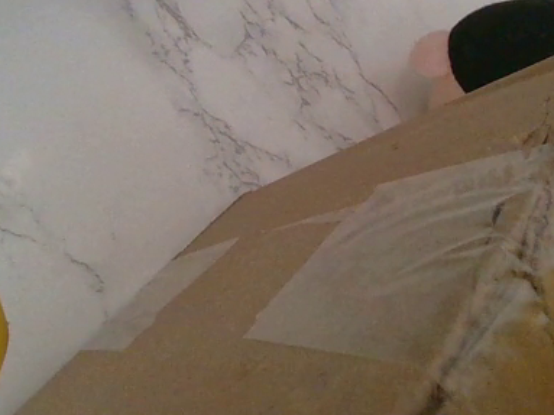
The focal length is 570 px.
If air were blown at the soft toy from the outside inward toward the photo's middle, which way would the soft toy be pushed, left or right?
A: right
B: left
B

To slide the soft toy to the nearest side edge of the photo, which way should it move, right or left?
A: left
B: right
B

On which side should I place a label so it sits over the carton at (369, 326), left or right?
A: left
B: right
B

